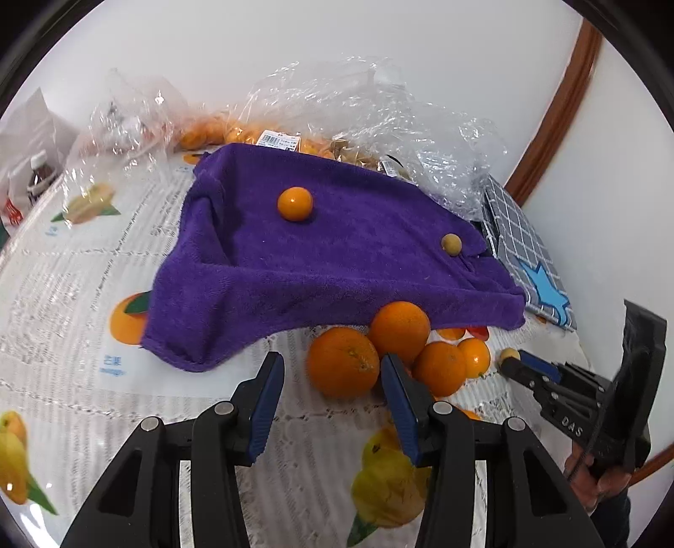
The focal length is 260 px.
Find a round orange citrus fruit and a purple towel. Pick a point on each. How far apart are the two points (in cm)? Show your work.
Round orange citrus fruit: at (342, 360), depth ≈ 12.9 cm
Purple towel: at (244, 275), depth ≈ 13.2 cm
Gap across the image ≈ 6.8 cm
Depth gap = 13.2 - 12.9 = 0.3 cm
Straight-line distance = sqrt(gap across the image^2 + depth gap^2) = sqrt(6.8^2 + 0.3^2) = 6.8 cm
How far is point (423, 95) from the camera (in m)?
0.39
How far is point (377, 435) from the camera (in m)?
0.14
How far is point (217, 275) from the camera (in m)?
0.13
